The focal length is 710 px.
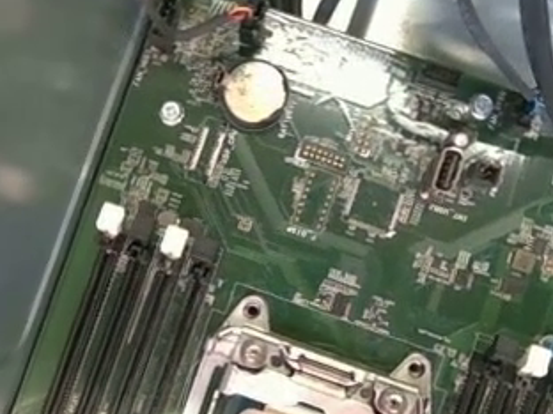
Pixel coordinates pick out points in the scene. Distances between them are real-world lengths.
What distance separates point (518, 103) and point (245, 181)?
3.62 inches

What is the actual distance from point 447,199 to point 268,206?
5.8 centimetres

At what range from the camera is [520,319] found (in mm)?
228

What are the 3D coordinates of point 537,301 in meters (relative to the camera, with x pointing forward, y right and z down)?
(0.229, 0.084, 0.031)

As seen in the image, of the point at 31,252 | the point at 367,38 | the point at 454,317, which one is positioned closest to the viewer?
the point at 31,252

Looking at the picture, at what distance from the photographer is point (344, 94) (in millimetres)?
235

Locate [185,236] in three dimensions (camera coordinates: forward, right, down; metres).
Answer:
(0.211, -0.027, 0.009)

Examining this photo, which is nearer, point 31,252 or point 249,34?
point 31,252

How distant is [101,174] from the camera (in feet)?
0.755

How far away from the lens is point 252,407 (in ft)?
0.708

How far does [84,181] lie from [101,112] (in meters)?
0.023

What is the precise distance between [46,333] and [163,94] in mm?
87

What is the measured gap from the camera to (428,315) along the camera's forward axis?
227 millimetres

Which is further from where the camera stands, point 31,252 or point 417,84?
point 417,84

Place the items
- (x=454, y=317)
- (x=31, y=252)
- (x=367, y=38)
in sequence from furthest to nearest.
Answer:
(x=367, y=38), (x=454, y=317), (x=31, y=252)

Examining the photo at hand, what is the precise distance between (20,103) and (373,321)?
12.6 centimetres

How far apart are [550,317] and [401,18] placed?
0.372 ft

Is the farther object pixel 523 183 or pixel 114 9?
pixel 523 183

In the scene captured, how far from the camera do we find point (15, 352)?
0.691 feet

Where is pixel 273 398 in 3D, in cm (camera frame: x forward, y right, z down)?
(21.5, -0.1, 6.0)

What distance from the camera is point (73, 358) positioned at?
21.8 centimetres

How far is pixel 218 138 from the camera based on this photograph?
0.762ft

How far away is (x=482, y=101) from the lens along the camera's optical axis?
23.5 centimetres
